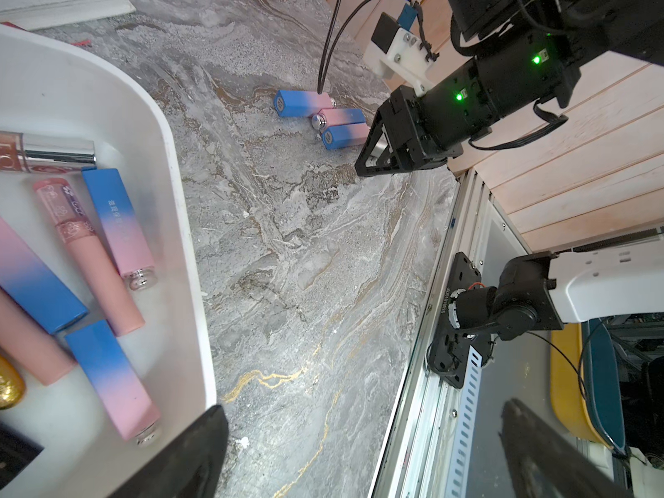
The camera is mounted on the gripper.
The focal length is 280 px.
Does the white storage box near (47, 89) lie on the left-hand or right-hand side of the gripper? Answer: I'm going with left.
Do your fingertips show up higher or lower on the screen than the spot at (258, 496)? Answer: In the picture, the fingertips appear higher than the spot at (258, 496).
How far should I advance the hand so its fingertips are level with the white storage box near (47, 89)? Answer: About 129 mm.
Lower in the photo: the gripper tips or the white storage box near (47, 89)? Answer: In the photo, the gripper tips appear lower than the white storage box near (47, 89).
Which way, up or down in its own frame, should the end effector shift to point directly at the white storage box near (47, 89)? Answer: It's up.
